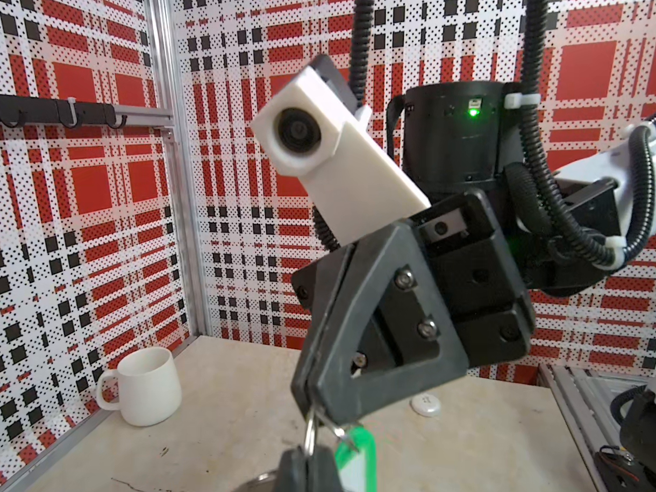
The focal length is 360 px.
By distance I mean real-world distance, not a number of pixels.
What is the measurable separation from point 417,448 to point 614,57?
598 millimetres

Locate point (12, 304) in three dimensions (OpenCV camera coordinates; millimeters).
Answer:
(-450, 78, 483)

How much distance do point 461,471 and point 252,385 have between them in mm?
356

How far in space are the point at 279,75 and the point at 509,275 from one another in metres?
0.643

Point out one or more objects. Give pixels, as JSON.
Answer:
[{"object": "small white disc", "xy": [424, 406]}, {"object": "green translucent tag", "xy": [357, 463]}]

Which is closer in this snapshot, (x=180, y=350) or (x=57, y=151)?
(x=57, y=151)

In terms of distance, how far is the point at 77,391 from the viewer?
1.936 feet

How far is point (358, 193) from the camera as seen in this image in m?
0.179

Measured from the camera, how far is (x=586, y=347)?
678 mm

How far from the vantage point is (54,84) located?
0.517 meters

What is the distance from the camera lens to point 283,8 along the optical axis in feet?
2.164

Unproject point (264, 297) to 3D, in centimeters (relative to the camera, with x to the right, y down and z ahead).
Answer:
(-15.0, 11.3, 83.1)

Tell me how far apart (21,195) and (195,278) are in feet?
1.320

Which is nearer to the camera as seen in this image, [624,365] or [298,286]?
[298,286]

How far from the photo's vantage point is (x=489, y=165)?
0.220m

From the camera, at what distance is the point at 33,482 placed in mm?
453

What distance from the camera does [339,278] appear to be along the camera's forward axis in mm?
148

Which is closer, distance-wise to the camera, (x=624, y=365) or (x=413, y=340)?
(x=413, y=340)
